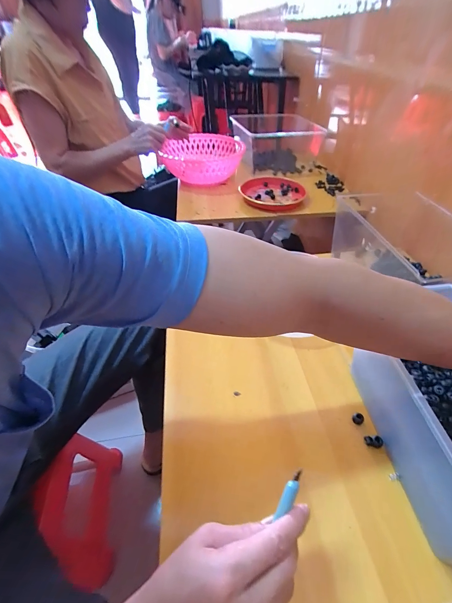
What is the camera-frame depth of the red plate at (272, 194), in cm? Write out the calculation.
Edge pixels: (238, 191), (306, 191)
True size across the view ≈ 22.5 cm
Apparent size = 306 − 238 = 68 px
Focal length ≈ 270 px
Depth = focal length × true size / apparent size = 270 × 22.5 / 68 = 89.3 cm
